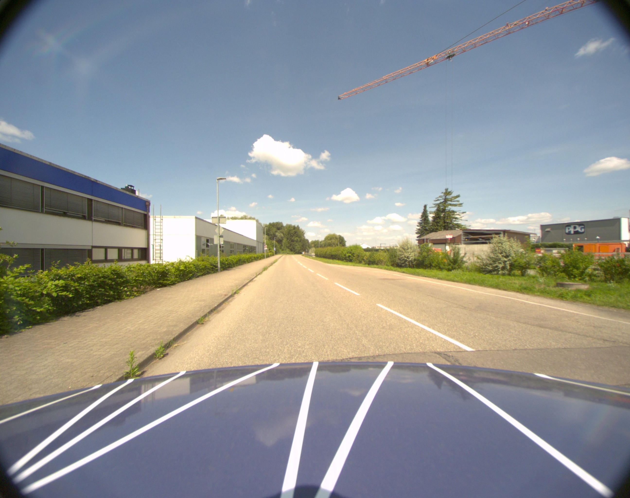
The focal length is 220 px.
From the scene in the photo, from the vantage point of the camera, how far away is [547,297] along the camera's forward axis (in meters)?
7.85

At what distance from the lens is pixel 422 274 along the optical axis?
15491 millimetres

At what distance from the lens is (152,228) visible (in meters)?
17.7

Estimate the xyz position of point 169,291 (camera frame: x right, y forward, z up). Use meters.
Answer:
(-5.74, 8.66, -1.58)

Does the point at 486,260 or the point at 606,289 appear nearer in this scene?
the point at 606,289

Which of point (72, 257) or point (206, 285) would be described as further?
point (72, 257)

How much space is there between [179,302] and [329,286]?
5.93 meters

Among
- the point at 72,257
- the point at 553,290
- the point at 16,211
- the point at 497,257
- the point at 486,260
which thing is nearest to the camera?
the point at 553,290

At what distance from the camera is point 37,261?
10.0 meters

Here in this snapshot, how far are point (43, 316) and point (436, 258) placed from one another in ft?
67.1

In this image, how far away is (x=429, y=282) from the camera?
12239mm

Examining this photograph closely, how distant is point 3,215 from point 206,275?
7.92m

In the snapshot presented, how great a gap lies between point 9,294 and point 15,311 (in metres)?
0.37

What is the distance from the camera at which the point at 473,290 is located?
31.9ft

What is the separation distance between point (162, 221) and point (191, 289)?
39.0 feet

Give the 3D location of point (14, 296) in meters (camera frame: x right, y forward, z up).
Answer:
(-5.53, 4.06, -0.82)

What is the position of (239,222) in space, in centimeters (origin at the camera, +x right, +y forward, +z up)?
(-1884, 5405, 695)

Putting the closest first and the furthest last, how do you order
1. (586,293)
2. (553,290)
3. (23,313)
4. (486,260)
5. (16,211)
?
(23,313)
(586,293)
(553,290)
(16,211)
(486,260)

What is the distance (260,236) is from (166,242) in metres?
43.2

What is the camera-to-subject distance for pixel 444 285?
11197 millimetres

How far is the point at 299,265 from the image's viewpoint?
2473 cm

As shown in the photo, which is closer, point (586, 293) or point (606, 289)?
point (586, 293)

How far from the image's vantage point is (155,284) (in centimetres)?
867
